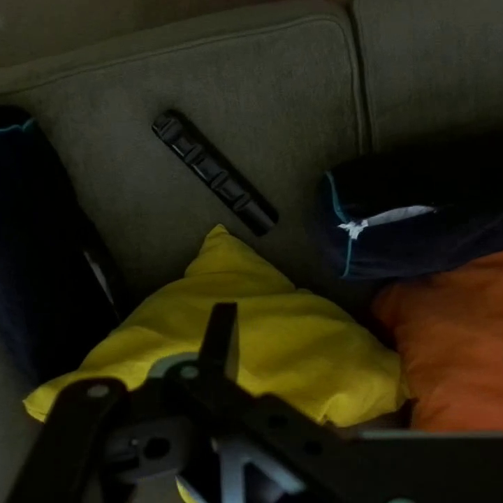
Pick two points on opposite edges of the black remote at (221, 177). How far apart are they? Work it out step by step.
Real span ≈ 22.0 cm
Edges: (159, 115), (271, 227)
Apparent span = √((271 − 159)² + (227 − 115)²) = 158 px
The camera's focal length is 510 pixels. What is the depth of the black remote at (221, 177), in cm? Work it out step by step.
Distance = focal length × real span / apparent span = 510 × 22.0 / 158 = 71.0 cm
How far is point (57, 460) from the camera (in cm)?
8.8
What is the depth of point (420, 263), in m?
0.680
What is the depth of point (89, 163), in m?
0.741
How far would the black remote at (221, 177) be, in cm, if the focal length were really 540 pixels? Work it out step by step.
Distance = focal length × real span / apparent span = 540 × 22.0 / 158 = 75.2 cm
